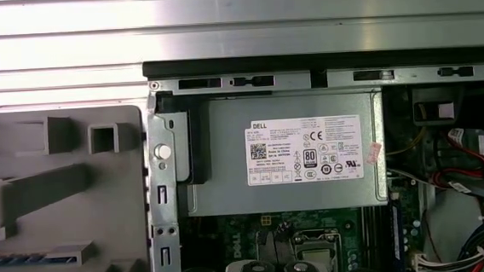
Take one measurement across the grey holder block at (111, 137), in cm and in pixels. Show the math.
Physical size ≈ 5.3 cm
Edge pixels: (88, 139), (136, 136)
Size in the image = √((136 − 88)² + (139 − 136)²) = 48 px
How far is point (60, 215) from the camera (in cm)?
36.7
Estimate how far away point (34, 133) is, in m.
0.37
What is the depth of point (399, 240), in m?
0.34
